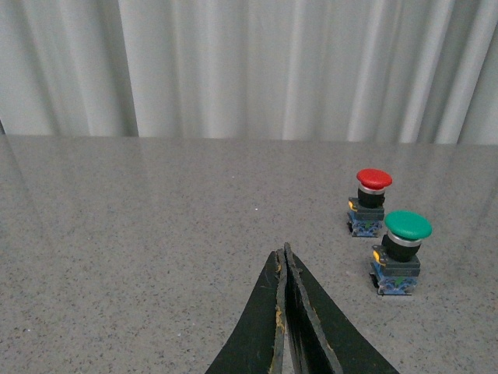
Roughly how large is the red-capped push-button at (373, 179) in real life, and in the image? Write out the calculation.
True span ≈ 3.6 cm
Opposite edges: (358, 179), (391, 179)
Span in the image = 391 - 358 = 33 px
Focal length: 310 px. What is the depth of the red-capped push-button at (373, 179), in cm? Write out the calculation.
Distance from the camera = focal length * true span / span in the image = 310 * 3.6 / 33 = 33.8 cm
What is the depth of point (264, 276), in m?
0.08
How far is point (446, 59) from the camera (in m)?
0.60
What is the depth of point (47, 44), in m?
0.62
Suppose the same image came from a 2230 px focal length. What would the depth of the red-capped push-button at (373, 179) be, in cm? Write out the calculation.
Distance from the camera = focal length * true span / span in the image = 2230 * 3.6 / 33 = 243.3 cm
